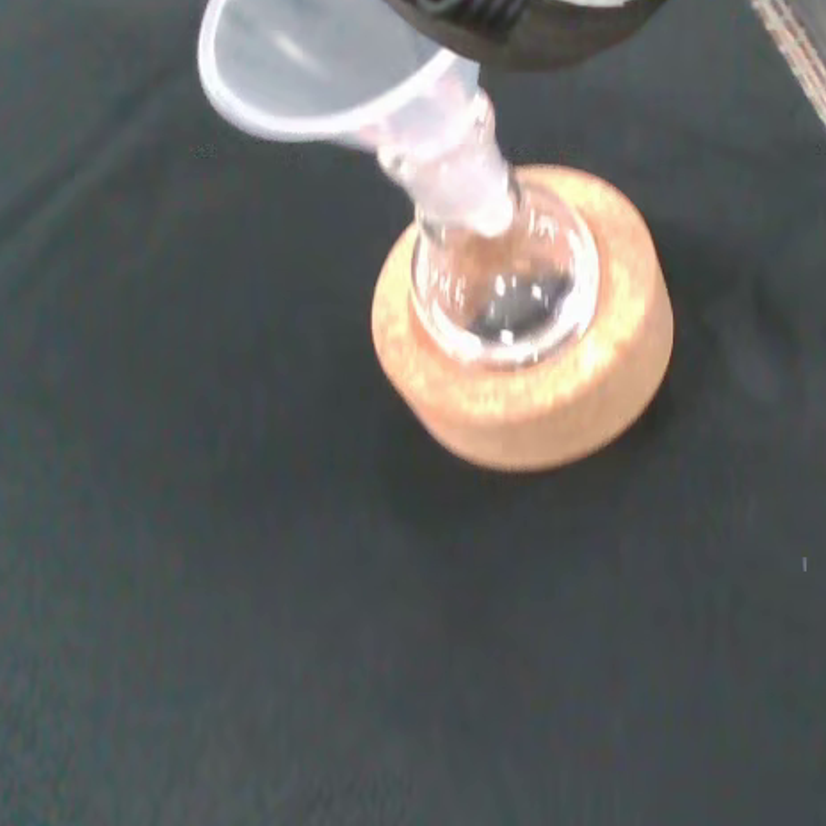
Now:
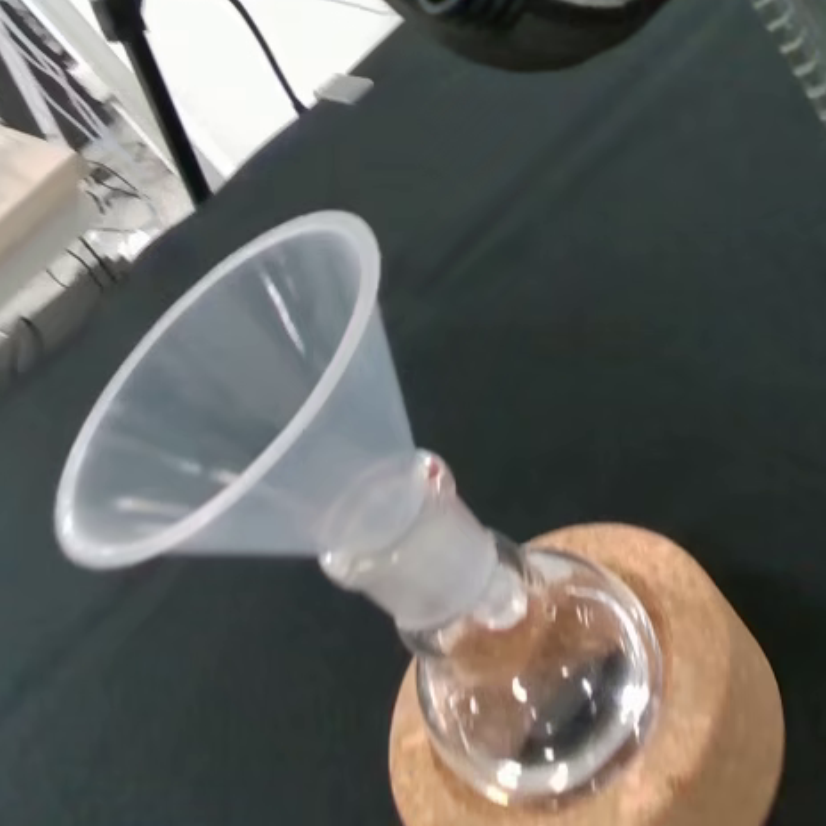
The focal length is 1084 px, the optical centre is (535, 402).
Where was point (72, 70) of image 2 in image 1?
out of view
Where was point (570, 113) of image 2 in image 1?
out of view
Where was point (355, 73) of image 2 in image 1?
out of view
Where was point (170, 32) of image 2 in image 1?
out of view
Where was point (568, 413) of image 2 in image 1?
hidden
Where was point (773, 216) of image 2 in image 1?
out of view
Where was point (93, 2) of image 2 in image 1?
out of view
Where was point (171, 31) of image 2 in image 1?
out of view
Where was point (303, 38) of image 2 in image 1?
out of view
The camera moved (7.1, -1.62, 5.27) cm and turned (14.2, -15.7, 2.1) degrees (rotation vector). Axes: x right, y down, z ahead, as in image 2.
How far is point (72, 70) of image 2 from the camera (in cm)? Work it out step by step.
Match in image 1: out of view, so can't triangulate
Depth by eye ≈ 287.0 cm
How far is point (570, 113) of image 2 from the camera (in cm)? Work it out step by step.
Match in image 1: out of view, so can't triangulate
Depth by eye ≈ 45.7 cm
